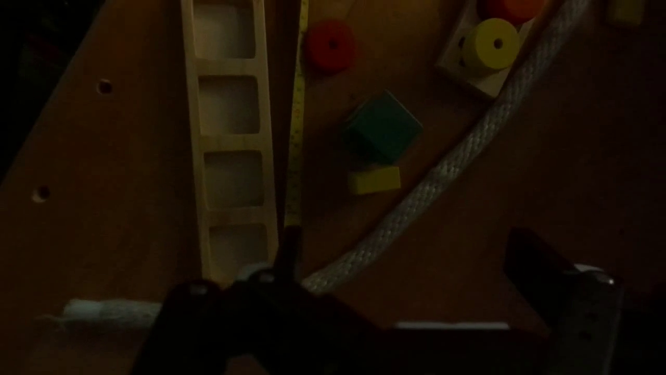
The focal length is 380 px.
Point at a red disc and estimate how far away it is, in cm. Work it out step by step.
Position in the image: (329, 37)
Opposite edges: (330, 20), (330, 73)
Apparent size = 73 − 20 = 53 px
True size ≈ 3.8 cm
Distance from the camera = focal length × true size / apparent size = 380 × 3.8 / 53 = 27.2 cm
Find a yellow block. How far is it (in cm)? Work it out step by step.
Position in the image: (378, 180)
Opposite edges: (349, 184), (399, 176)
Apparent size = √((399 − 349)² + (184 − 176)²) = 51 px
True size ≈ 3.7 cm
Distance from the camera = focal length × true size / apparent size = 380 × 3.7 / 51 = 27.6 cm
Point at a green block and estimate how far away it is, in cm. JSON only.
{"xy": [382, 130], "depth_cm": 23.1}
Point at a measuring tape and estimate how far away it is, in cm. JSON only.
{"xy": [294, 164], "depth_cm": 28.1}
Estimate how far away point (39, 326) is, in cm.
25.7
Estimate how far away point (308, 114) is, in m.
0.283
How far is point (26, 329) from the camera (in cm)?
25.6
